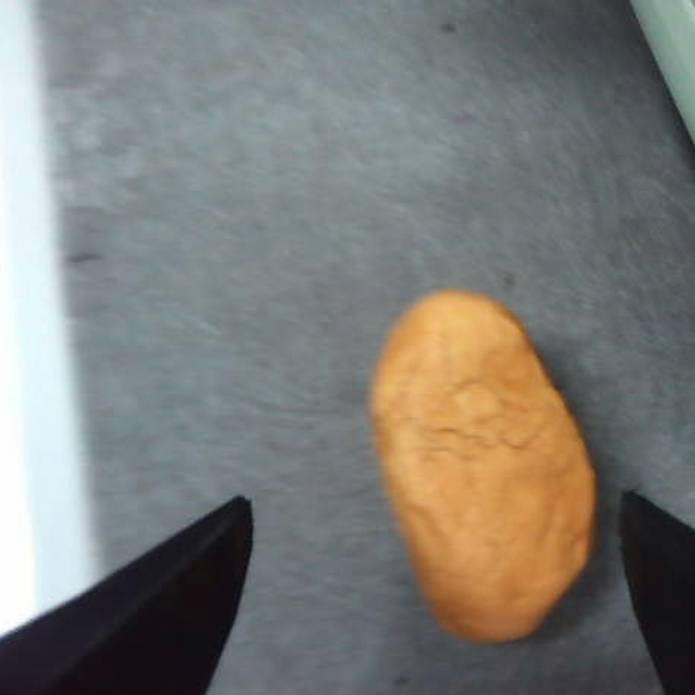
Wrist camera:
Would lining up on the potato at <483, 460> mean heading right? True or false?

true

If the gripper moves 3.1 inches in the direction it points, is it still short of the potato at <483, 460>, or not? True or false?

false

